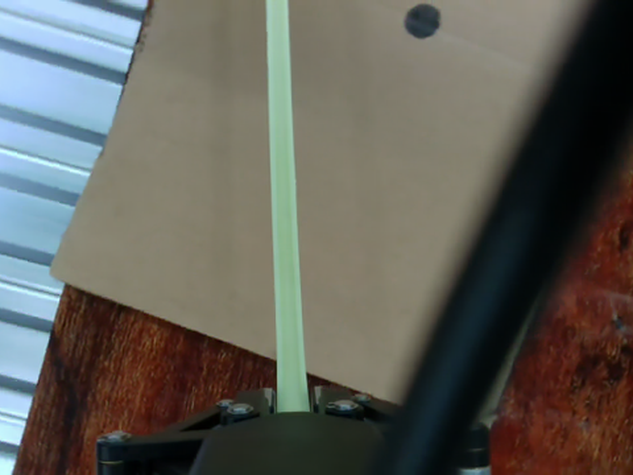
What's the depth to the spot at pixel column 81, row 81? Roughly is fine. Use a full sentence. -> In this image, the depth of the spot at pixel column 81, row 81 is roughly 36 cm.
Estimate depth: the cardboard at column 199, row 185. Roughly is fine. Use a full sentence. -> The depth of the cardboard at column 199, row 185 is 36 cm.
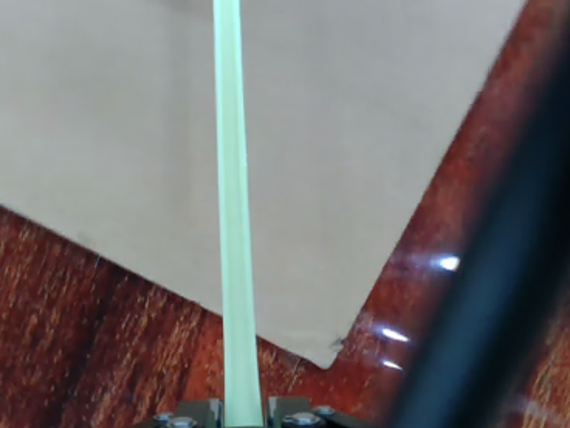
What's the depth to the spot at pixel column 113, row 127? Roughly is fine. Use a full sentence. -> In this image, the depth of the spot at pixel column 113, row 127 is roughly 35 cm.
Estimate depth: the spot at pixel column 161, row 391. Roughly is fine. Use a full sentence. -> The depth of the spot at pixel column 161, row 391 is 37 cm.
